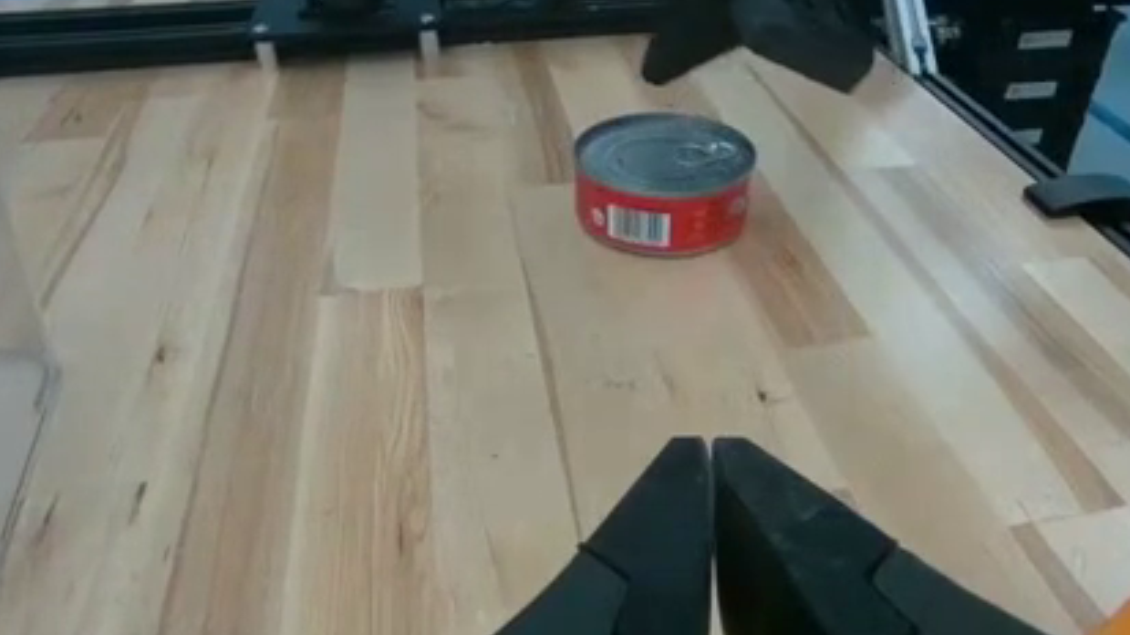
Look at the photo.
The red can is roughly 7.7 cm across.
